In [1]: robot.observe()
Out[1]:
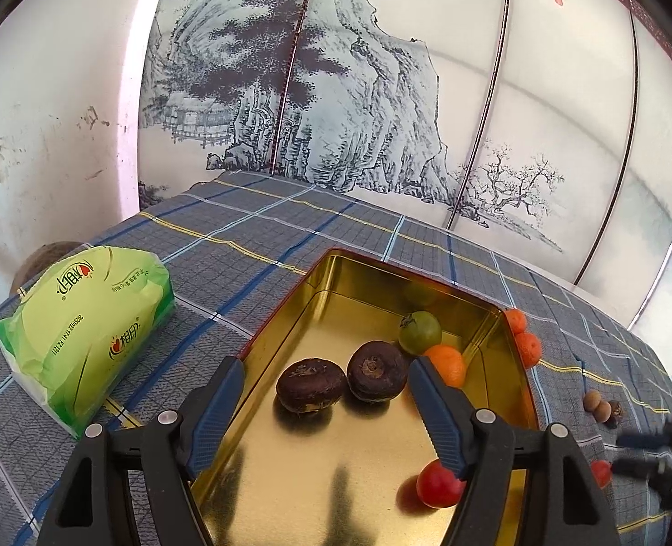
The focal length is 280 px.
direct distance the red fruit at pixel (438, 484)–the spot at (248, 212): 41.0 cm
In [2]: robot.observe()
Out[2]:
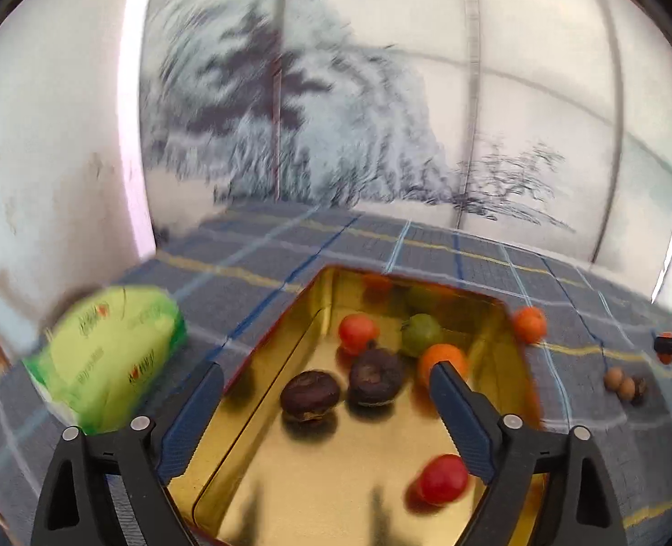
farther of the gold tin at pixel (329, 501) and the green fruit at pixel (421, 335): the green fruit
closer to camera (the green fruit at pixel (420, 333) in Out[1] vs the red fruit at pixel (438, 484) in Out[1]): the red fruit
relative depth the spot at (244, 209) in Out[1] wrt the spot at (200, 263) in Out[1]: 14.7 cm
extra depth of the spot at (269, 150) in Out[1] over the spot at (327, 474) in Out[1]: 53.3 cm
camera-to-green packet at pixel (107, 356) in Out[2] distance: 12.7 cm
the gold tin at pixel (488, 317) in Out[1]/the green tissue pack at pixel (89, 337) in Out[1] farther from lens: the gold tin
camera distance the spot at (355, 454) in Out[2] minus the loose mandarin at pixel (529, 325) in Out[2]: -8.8 cm
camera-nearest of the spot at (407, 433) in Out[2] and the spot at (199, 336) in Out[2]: the spot at (407, 433) in Out[2]
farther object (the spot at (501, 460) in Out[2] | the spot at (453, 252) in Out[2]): the spot at (453, 252) in Out[2]
